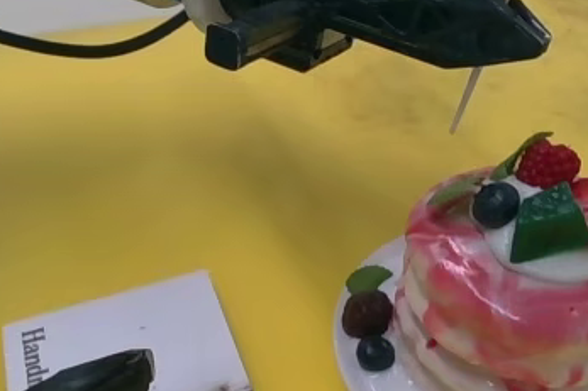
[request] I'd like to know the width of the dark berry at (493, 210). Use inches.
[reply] about 0.5 in
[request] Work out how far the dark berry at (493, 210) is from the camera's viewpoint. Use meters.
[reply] about 0.204 m
